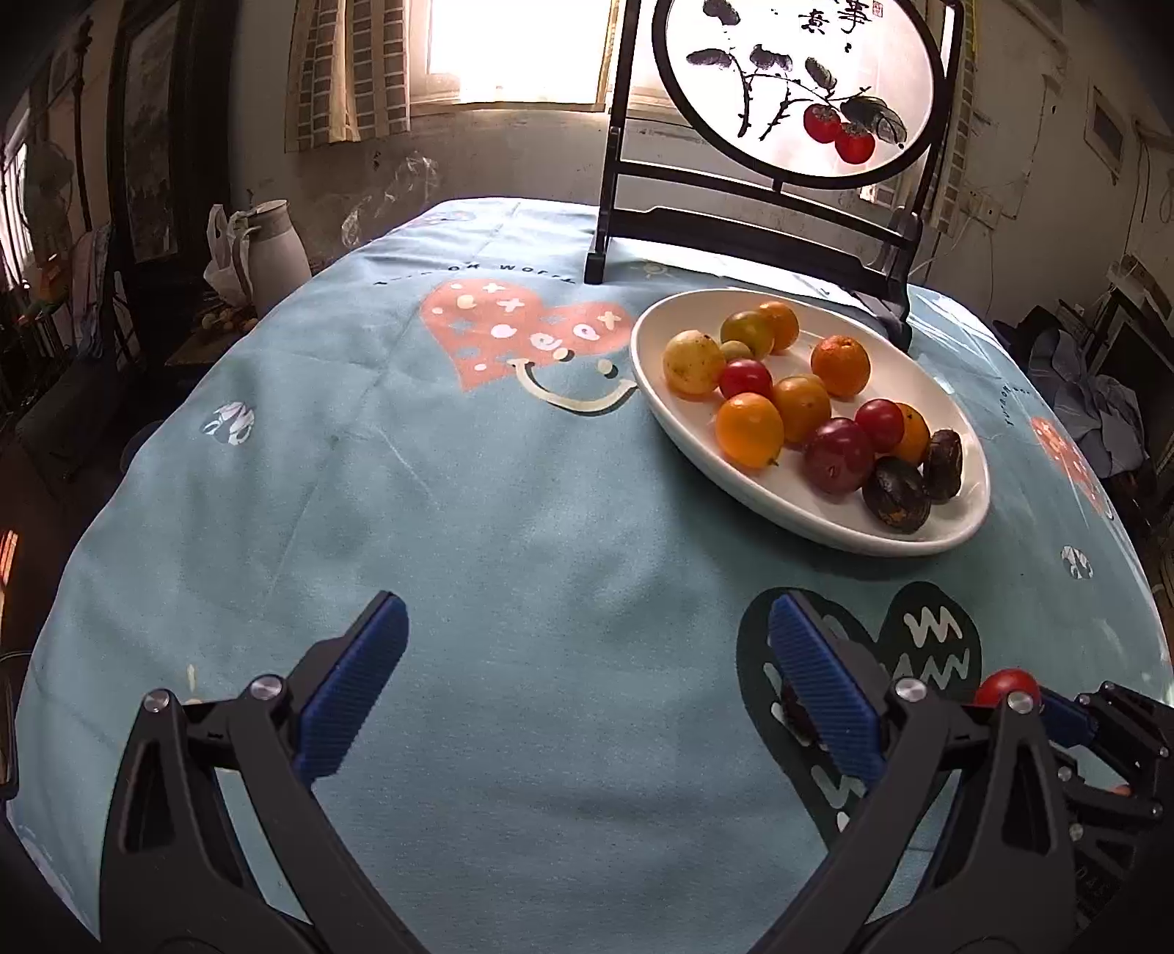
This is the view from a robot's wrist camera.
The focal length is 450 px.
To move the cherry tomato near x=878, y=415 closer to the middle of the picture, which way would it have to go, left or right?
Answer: Left.
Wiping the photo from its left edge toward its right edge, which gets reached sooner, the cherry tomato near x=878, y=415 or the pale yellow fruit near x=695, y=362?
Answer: The pale yellow fruit.
